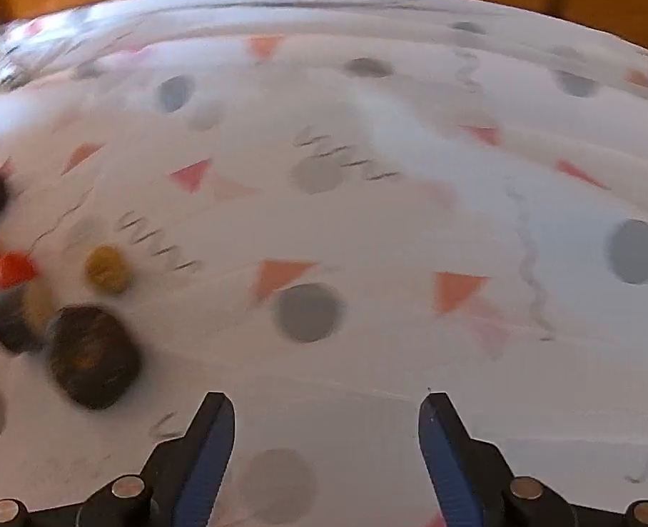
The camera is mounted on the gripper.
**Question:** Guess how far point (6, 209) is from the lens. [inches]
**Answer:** Point (6, 209) sits about 10.4 in away.

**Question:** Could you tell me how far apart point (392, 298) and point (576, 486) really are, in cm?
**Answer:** They're about 12.0 cm apart.

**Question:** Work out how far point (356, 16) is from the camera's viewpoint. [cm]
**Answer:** It's about 31.5 cm away.

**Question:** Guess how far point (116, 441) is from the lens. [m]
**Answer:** 0.172 m.

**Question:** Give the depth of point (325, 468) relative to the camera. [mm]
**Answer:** Somewhere near 162 mm.

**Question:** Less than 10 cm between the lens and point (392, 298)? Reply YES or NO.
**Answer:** NO

